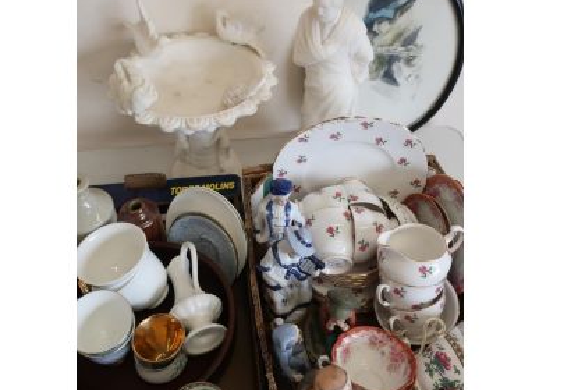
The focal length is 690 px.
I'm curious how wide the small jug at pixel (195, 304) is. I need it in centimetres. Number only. 6.6
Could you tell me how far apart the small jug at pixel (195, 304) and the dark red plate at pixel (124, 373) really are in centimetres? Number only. 13.1
